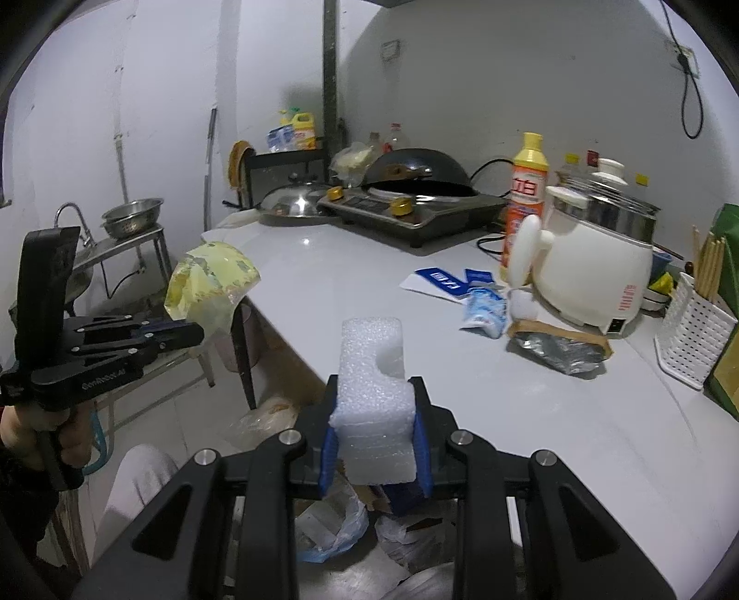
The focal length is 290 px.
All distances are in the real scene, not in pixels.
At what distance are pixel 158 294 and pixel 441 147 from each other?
5.330ft

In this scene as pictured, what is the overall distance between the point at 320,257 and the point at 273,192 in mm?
396

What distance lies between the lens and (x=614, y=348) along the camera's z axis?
0.268 m

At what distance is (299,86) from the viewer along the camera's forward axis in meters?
0.983

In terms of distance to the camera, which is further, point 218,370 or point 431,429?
point 218,370

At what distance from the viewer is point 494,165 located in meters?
0.691

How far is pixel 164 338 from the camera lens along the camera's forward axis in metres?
0.171

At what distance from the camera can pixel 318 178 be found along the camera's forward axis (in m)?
0.767

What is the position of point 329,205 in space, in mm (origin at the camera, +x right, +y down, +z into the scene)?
(-106, -239, 625)

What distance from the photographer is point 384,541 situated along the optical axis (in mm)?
471

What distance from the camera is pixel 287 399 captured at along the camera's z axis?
855 mm

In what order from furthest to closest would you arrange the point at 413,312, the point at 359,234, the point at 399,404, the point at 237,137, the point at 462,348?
the point at 237,137, the point at 359,234, the point at 413,312, the point at 462,348, the point at 399,404

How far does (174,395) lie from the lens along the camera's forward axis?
105.8 cm

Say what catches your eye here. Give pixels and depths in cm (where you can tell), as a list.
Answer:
- white cooker (596, 263): 25.3 cm
- white foam block (372, 397): 9.8 cm
- silver foil packet (557, 349): 24.5 cm
- chopstick basket (693, 333)
- detergent bottle (527, 194): 33.2 cm
- white table (508, 416): 20.8 cm

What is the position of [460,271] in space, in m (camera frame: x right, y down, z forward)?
(0.140, -0.060, 0.447)

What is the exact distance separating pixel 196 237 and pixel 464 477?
1698mm

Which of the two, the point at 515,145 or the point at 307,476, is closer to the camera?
the point at 307,476

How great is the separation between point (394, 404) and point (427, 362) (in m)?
0.181
